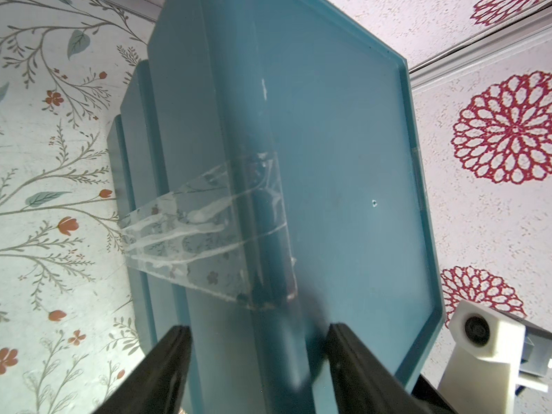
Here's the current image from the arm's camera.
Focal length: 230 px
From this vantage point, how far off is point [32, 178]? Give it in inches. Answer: About 7.6 in.
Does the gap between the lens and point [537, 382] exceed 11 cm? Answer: Yes.
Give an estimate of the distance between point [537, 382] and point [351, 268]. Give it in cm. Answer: About 16.2 cm.
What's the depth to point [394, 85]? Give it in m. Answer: About 0.177 m.
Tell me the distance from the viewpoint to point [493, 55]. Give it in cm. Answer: About 51.5 cm.
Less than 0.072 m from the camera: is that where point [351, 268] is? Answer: No.
